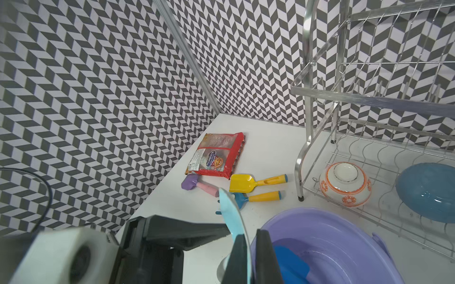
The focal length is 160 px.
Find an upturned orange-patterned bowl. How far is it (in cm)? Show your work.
Position in the image: (344, 184)
Endpoints: (337, 201), (355, 165)
Span in pixels = √((355 − 337)² + (201 − 165)²) = 40 px
Real span ≈ 8.6 cm
Depth = focal length × real span / span in pixels = 160 × 8.6 / 40 = 34.4 cm
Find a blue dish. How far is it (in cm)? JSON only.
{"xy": [428, 192], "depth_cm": 29.6}
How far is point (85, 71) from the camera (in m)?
0.494
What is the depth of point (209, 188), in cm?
58.5
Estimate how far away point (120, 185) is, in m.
0.642
